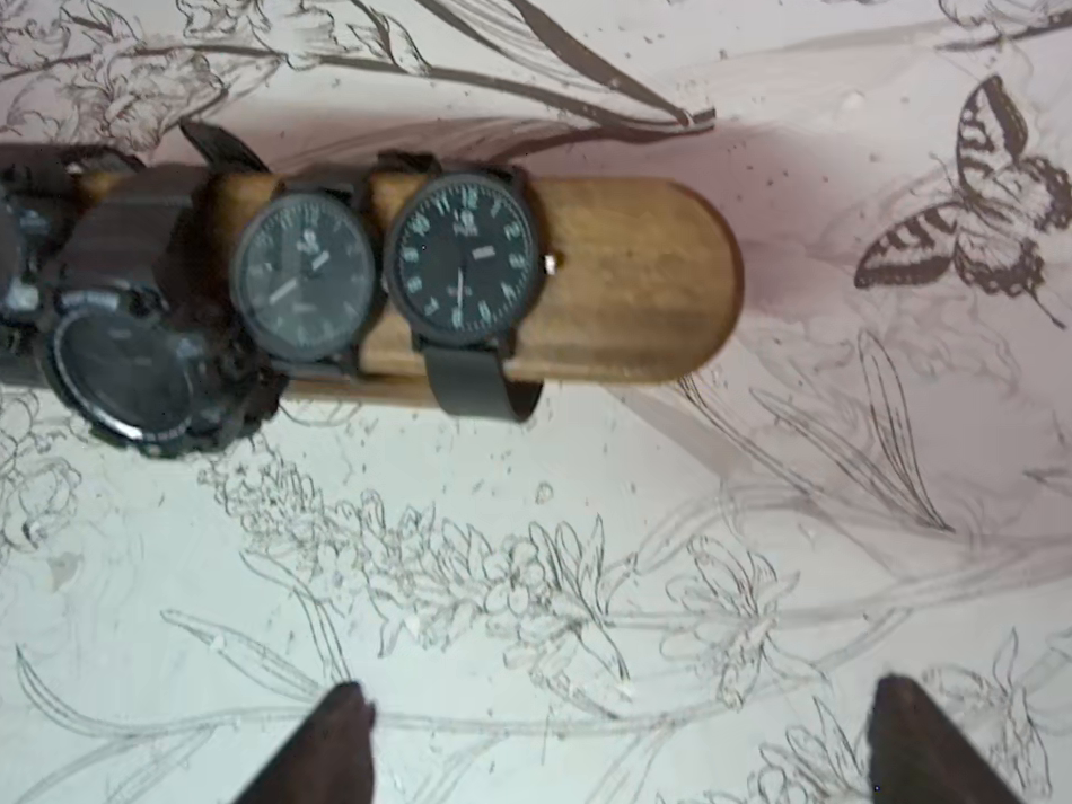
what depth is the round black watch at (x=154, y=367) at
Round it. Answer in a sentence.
That's 0.19 metres.
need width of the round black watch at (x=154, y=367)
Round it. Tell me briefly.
Around 0.05 metres across.
